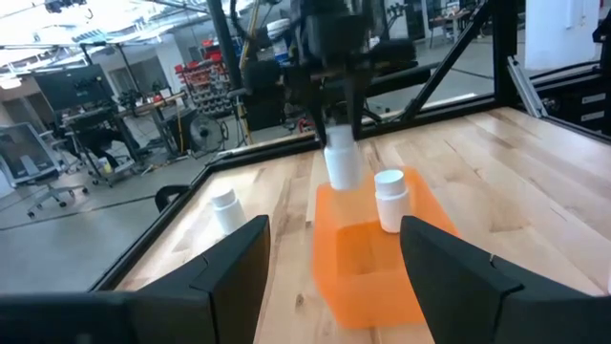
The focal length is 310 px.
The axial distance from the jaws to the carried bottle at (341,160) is 24.6cm.
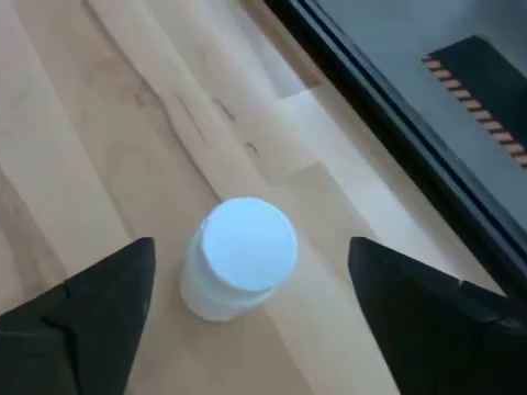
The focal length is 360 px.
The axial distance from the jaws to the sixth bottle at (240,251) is 1.6cm.
